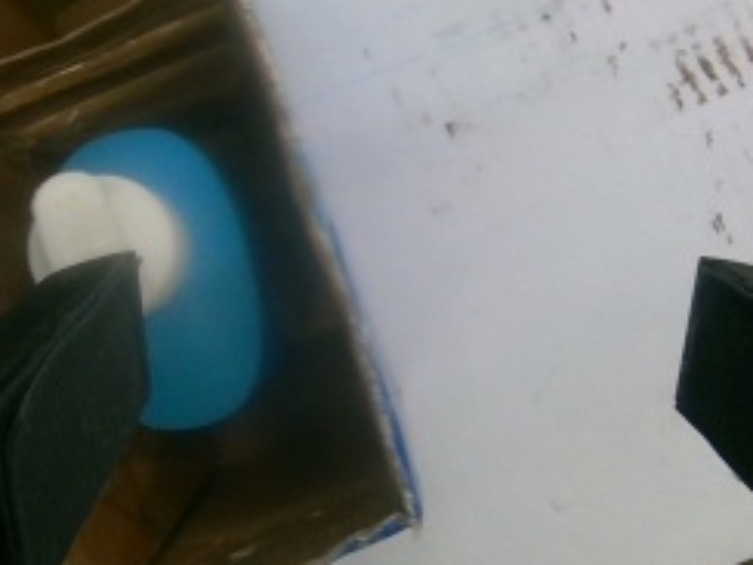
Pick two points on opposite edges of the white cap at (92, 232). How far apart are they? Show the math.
Actual span ≈ 3.3 cm
Opposite edges: (34, 214), (185, 261)
Apparent span = √((185 - 34)² + (261 - 214)²) = 158 px
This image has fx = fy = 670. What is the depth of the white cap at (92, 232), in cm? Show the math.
Depth = focal length × actual span / apparent span = 670 × 3.3 / 158 = 14.0 cm
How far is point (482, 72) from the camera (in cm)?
34.3
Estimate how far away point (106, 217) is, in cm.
14.1
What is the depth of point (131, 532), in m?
0.217
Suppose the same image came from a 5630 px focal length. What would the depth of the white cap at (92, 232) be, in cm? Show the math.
Depth = focal length × actual span / apparent span = 5630 × 3.3 / 158 = 117.6 cm
